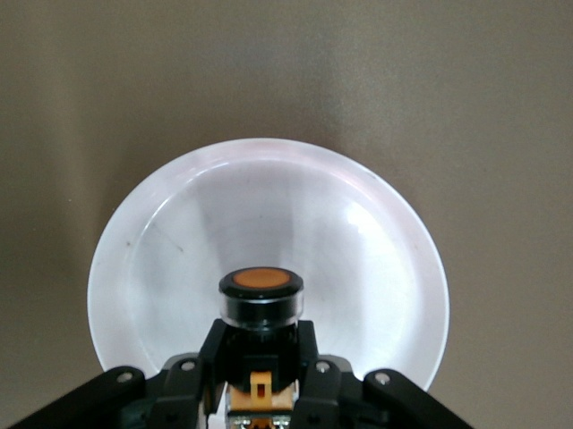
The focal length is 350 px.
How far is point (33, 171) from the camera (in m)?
0.18
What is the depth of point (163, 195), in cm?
17.2
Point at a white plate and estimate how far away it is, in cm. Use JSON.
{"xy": [235, 205], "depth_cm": 17.6}
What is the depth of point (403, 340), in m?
0.19
